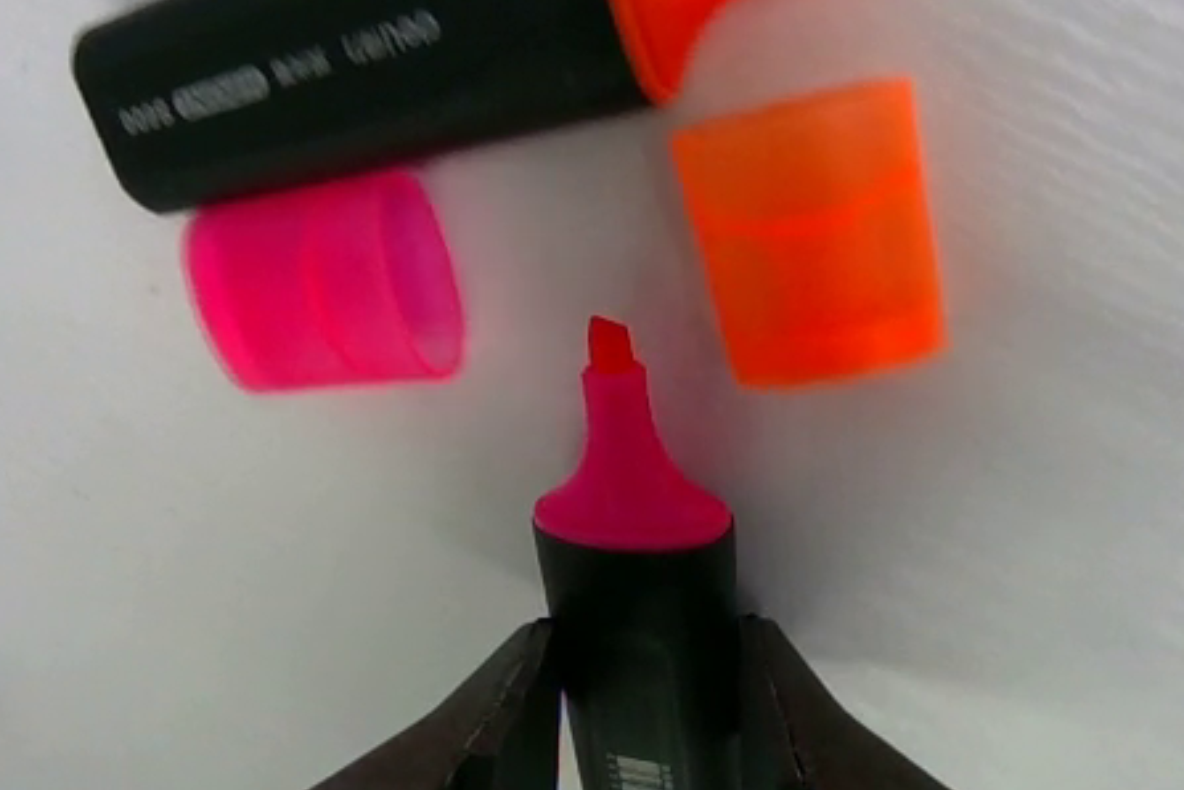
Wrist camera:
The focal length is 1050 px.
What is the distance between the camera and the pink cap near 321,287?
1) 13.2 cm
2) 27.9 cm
1
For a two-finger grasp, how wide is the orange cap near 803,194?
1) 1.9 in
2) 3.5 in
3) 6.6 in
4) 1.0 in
4
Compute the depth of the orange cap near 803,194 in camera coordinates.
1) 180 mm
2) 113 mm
2
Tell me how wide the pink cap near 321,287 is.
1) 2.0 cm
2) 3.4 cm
2
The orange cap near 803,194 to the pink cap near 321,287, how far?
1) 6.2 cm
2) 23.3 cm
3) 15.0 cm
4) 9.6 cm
1
